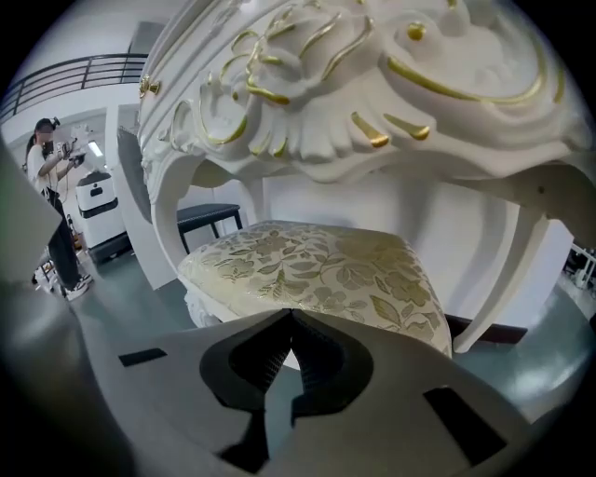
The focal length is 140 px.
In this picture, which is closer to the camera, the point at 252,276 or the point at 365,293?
the point at 365,293

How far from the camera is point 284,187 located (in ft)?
1.786

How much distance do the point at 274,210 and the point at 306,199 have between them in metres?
0.173

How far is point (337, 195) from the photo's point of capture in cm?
44.7

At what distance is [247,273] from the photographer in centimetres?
14.7

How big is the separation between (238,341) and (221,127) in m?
0.104

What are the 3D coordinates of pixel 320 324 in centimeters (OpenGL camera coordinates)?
(1.6, -5.6, -8.3)

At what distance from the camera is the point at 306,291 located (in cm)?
12.7

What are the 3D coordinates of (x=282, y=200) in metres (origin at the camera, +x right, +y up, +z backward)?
(-0.054, 0.154, -0.573)

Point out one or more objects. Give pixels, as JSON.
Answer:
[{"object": "person", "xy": [54, 201]}]

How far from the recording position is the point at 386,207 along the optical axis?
14.91 inches

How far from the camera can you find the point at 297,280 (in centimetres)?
13.5

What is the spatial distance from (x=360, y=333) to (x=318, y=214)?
46.9 centimetres

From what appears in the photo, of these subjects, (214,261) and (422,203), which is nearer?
(214,261)

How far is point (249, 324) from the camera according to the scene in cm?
8.0

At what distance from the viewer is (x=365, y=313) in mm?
107

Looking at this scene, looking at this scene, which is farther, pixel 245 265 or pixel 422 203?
pixel 422 203

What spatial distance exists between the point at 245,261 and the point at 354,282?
0.394ft
